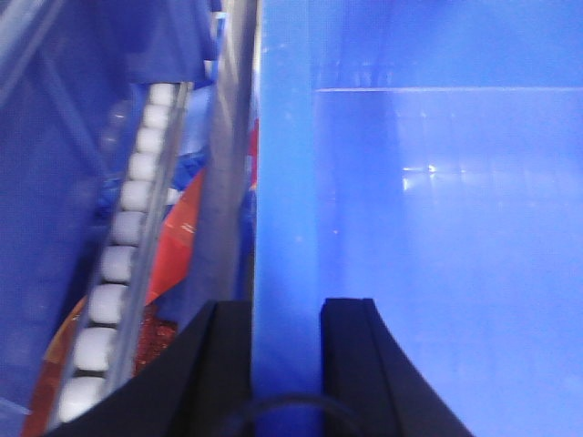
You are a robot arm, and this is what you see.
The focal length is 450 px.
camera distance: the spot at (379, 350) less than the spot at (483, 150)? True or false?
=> true
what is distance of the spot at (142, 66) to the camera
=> 472 mm
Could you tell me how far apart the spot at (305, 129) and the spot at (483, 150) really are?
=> 192 mm
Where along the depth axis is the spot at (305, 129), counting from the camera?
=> 146 mm
